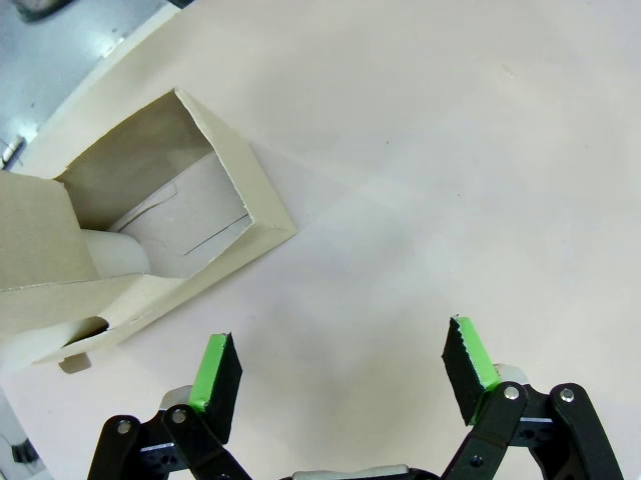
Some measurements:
> Please tell me the depth of point x=235, y=429 as seen from the camera.
(A) 44.3cm
(B) 80.3cm
(C) 24.5cm
C
> How far does the camera sit from point x=452, y=206?
(A) 14.9cm
(B) 23.2cm
B
> what depth is point x=584, y=47 at
(A) 47.0cm
(B) 21.9cm
B
> Need depth of point x=551, y=188 from the camera.
(A) 22.2cm
(B) 32.0cm
A
